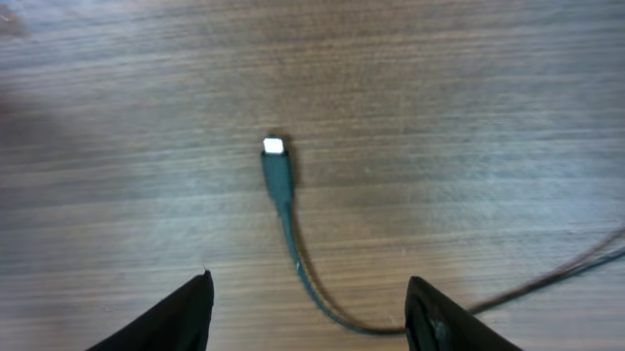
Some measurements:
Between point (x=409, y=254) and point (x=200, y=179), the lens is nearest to point (x=200, y=179).
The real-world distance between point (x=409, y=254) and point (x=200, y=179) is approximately 11.4 centimeters.
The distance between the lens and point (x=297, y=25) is 11.0 centimeters.
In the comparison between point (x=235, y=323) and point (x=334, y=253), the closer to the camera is point (x=334, y=253).
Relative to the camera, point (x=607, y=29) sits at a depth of 10.9 centimeters.
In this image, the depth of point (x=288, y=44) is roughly 11.4 centimeters.
